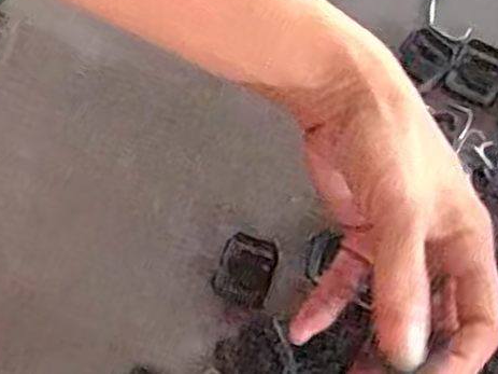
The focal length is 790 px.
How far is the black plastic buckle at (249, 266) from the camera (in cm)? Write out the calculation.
Opposite edges: (255, 236), (233, 304)
Real size: about 3.7 cm
Size in the image = sqrt((255 - 233)^2 + (304 - 236)^2) = 71 px
Depth = focal length * real size / size in the image = 790 * 3.7 / 71 = 41.2 cm
